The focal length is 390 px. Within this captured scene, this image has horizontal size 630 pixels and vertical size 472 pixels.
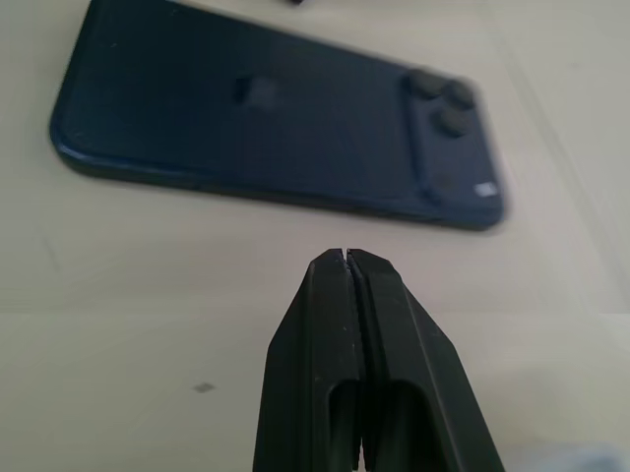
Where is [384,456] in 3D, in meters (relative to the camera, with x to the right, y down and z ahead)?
(0.012, 0.035, 0.061)

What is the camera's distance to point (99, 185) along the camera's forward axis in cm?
14.4

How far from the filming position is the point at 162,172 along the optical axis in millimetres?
147

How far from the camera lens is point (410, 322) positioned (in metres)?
0.064

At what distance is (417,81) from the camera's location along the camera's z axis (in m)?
0.213

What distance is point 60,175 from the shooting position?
14.1 centimetres

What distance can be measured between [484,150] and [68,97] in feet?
0.662

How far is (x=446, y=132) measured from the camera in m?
0.212

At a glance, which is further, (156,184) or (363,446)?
(156,184)

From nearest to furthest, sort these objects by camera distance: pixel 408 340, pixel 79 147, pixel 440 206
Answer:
pixel 408 340
pixel 79 147
pixel 440 206

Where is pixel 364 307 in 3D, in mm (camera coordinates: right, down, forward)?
(10, 13, 69)

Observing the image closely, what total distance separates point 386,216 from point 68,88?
142 millimetres

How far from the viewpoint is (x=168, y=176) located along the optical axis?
0.148m

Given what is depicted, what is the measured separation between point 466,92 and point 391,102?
5.2 cm

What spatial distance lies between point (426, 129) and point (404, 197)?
4.7 centimetres

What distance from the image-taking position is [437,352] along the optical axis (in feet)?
0.201

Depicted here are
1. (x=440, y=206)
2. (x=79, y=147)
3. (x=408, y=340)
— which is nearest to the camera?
(x=408, y=340)

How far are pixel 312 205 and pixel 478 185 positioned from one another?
0.096m

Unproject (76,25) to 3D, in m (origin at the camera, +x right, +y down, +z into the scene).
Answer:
(-0.101, -0.091, 0.165)

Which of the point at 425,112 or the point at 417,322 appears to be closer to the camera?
the point at 417,322

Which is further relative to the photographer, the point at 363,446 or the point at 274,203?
the point at 274,203

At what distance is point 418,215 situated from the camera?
0.188m

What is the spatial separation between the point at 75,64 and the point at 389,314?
6.25 inches
